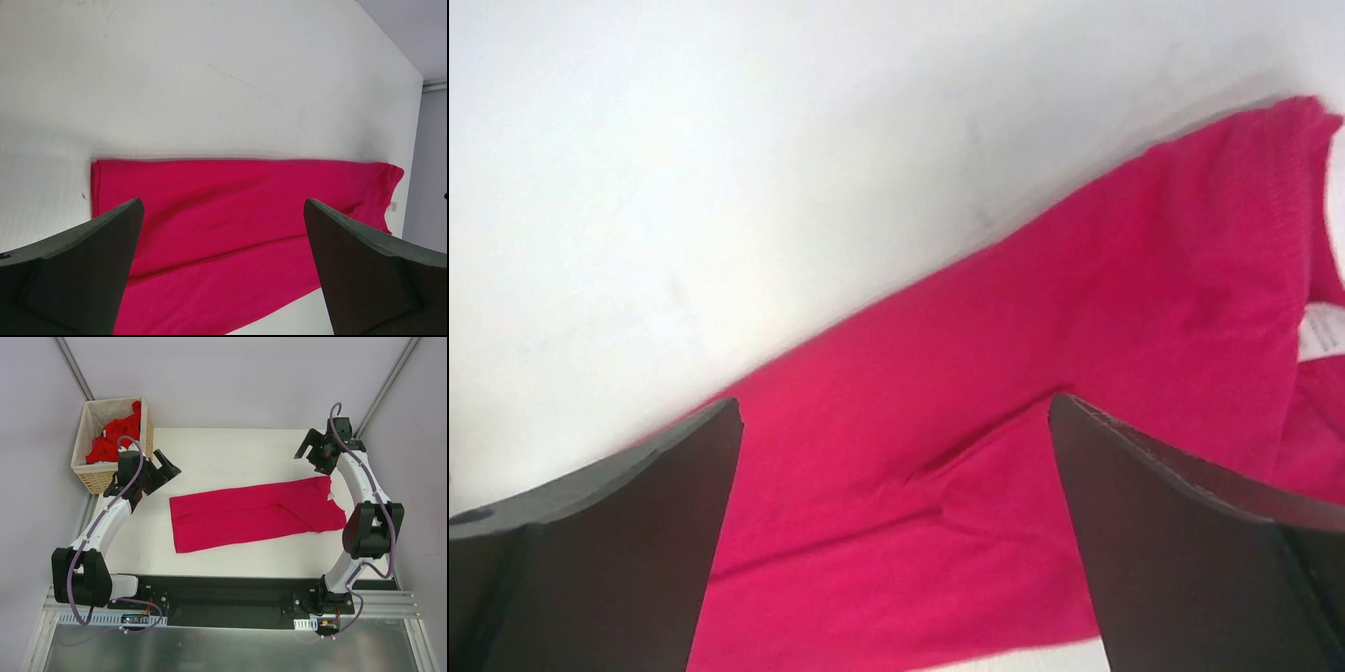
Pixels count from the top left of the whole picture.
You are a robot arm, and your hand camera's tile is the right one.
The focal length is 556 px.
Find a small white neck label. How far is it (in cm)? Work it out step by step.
Position in the image: (1324, 333)
Opposite edges: (1321, 303), (1321, 357)
Size in pixels = 357 - 303 = 54 px
Real size ~ 2.3 cm
Depth = focal length * real size / size in pixels = 556 * 2.3 / 54 = 23.7 cm
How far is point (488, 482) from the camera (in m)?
0.52
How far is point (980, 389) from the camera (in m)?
0.30
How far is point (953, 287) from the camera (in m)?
0.29
